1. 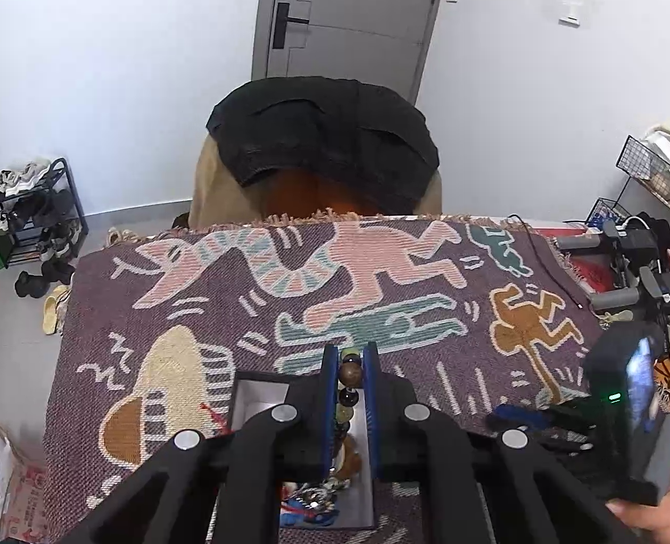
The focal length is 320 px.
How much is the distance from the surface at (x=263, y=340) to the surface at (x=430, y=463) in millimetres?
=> 275
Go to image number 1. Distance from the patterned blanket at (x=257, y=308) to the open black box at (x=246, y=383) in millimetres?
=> 126
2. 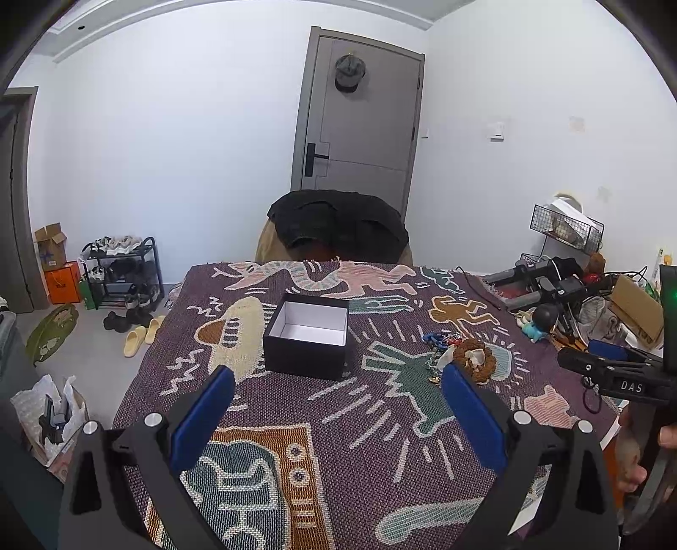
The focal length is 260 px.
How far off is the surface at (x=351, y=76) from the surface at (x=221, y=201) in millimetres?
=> 1221
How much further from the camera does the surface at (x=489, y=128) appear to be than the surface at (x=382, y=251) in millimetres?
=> 155
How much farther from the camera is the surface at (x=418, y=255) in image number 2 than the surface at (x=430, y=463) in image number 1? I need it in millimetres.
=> 1740
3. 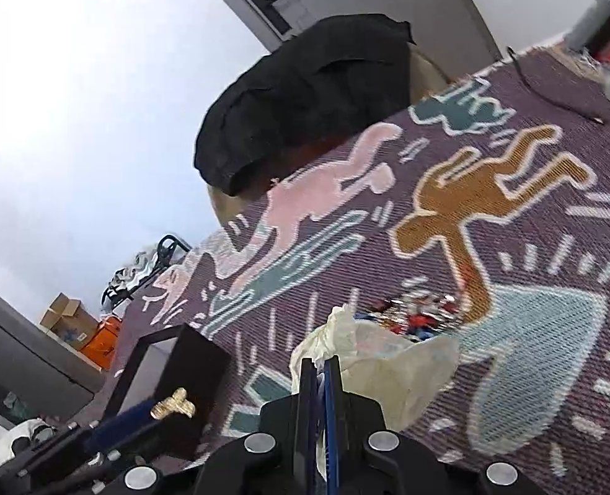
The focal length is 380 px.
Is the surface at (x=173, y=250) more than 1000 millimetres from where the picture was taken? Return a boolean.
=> True
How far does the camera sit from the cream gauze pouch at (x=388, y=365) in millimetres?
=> 142
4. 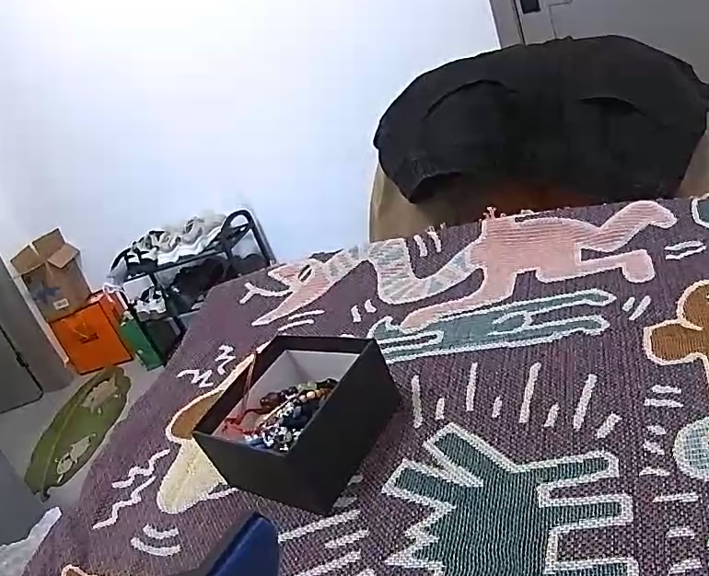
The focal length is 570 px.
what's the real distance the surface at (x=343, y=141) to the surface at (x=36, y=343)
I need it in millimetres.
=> 1960
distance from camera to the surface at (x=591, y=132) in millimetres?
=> 690
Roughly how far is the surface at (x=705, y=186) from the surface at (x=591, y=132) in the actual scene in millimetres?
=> 169
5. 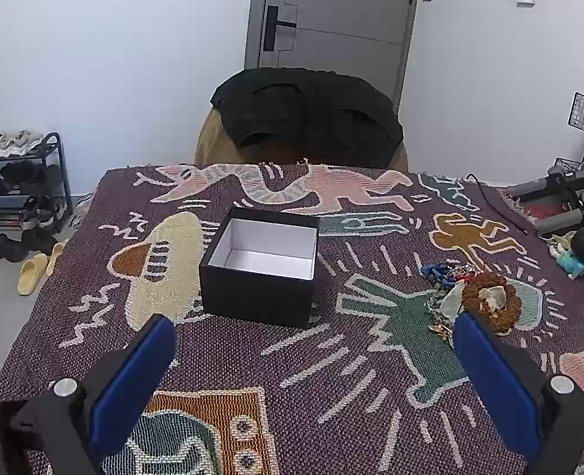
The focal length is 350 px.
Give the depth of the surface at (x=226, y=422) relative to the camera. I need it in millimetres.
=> 237
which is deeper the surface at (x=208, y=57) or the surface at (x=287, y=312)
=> surface at (x=208, y=57)
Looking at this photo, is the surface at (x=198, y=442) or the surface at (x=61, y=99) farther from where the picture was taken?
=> surface at (x=61, y=99)
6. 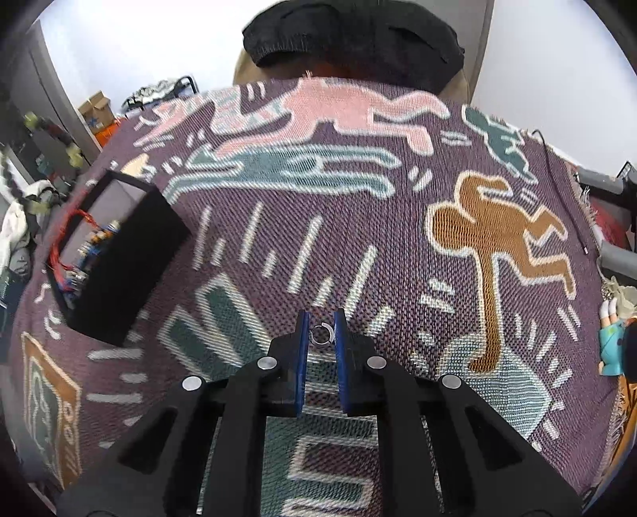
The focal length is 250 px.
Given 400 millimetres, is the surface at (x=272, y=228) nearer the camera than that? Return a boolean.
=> True
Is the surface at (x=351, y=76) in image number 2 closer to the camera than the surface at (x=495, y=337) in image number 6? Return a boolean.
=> False
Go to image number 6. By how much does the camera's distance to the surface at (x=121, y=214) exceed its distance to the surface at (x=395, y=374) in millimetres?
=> 119
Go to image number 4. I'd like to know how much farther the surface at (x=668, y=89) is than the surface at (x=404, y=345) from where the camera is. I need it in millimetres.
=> 157
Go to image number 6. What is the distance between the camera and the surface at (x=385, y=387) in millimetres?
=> 66
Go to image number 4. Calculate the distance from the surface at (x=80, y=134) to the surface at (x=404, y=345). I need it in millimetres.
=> 2194
